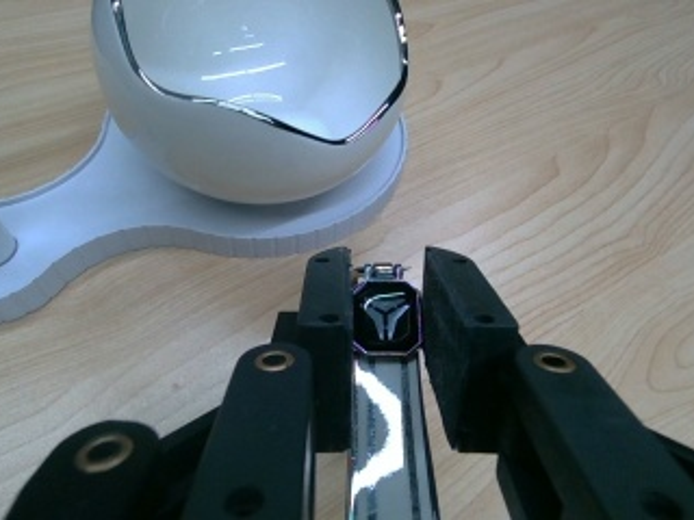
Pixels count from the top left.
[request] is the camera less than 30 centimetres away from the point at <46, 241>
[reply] Yes
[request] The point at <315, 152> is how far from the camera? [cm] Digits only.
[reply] 17.6
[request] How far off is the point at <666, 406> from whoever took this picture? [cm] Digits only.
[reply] 20.9
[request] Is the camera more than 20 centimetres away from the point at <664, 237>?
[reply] Yes
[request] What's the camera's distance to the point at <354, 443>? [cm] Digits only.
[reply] 8.2
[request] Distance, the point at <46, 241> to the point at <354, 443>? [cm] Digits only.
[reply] 18.8
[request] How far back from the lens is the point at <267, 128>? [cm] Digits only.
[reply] 16.2
